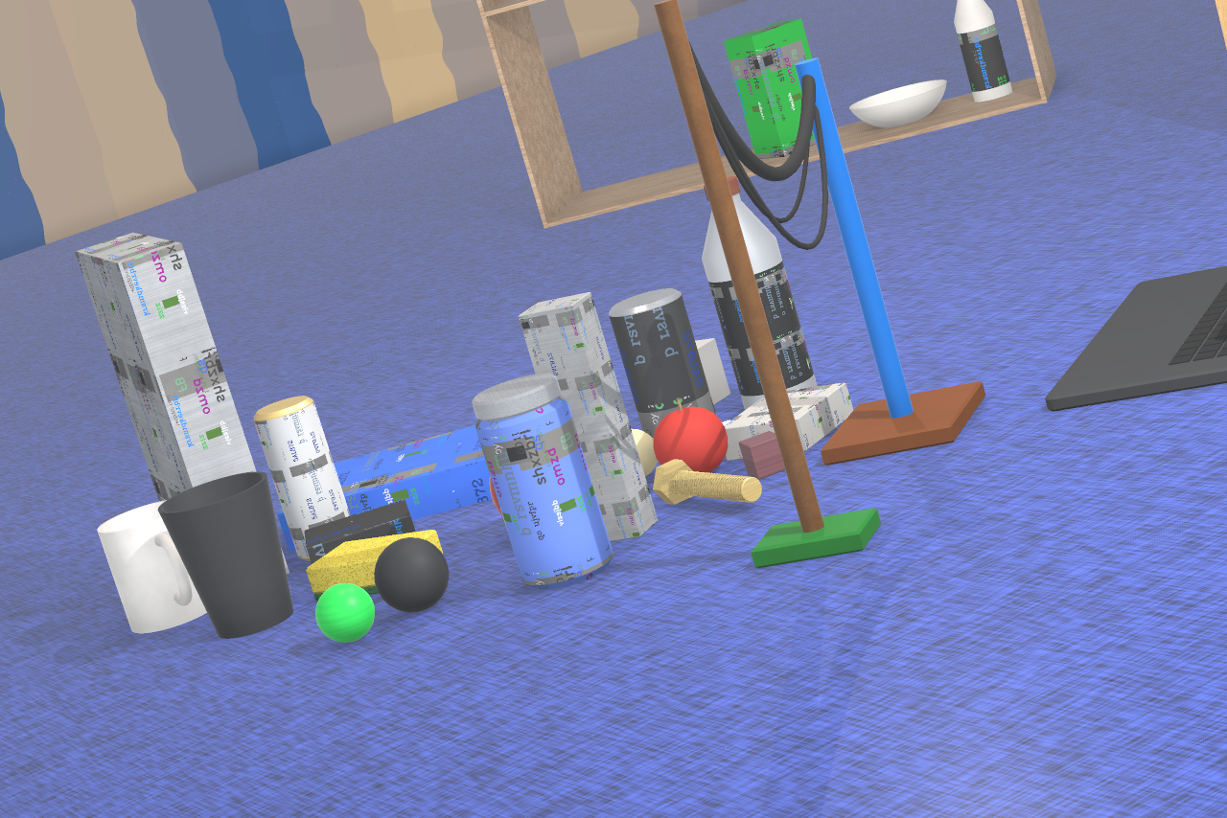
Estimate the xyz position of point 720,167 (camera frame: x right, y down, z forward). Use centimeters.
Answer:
(7.3, -16.5, 182.7)

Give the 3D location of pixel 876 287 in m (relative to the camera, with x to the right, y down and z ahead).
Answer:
(0.207, -0.095, 2.100)

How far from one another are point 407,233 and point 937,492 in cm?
228.4

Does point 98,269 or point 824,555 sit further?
point 98,269

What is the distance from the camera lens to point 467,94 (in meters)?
6.070

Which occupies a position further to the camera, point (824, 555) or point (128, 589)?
point (128, 589)

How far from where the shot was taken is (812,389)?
7.347 ft

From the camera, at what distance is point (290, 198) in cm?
508.3

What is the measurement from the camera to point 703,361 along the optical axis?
2.406m

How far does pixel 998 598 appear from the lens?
1.677 metres

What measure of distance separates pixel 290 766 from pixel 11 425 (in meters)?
1.780

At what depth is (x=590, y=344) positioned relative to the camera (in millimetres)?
2031

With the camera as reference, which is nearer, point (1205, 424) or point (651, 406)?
point (1205, 424)

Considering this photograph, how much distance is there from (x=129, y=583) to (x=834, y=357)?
2.243 feet

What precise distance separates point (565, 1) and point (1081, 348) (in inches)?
160.98

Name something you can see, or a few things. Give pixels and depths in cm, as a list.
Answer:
- mug (149,571): 218.6 cm
- box (165,362): 220.1 cm

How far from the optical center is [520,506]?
196.7 centimetres

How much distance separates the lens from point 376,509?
2257 millimetres
